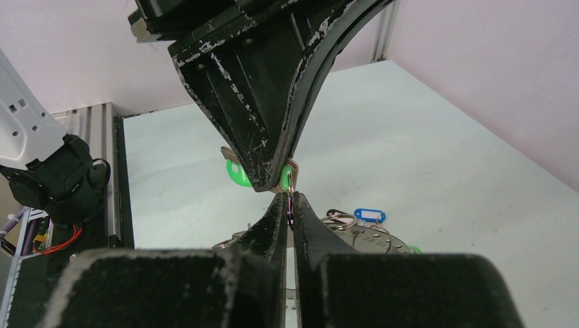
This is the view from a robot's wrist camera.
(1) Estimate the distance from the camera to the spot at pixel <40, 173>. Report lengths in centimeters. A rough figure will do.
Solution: approximately 34cm
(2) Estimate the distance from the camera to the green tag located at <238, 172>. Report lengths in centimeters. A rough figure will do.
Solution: approximately 17cm
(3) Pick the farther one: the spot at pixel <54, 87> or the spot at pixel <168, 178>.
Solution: the spot at pixel <54, 87>
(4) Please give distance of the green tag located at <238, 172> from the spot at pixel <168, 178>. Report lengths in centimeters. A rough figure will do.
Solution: approximately 38cm
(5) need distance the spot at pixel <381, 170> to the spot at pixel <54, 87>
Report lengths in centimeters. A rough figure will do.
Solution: approximately 68cm
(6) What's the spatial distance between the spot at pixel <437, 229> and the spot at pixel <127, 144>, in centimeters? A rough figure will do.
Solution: approximately 58cm
